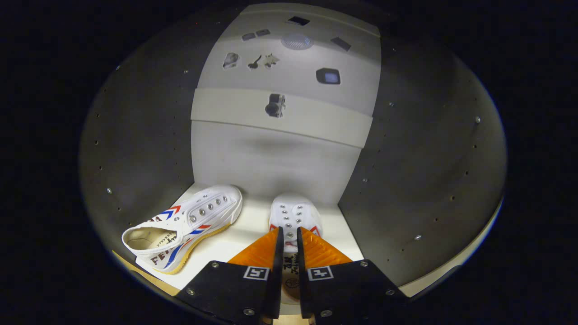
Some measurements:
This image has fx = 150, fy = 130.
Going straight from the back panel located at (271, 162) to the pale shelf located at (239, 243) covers 0.171 m.
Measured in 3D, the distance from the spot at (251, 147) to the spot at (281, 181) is 0.095 m.
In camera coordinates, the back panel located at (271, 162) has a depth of 0.273 m.
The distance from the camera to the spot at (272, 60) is 0.196 m.
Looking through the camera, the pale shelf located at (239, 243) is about 0.178 m away.
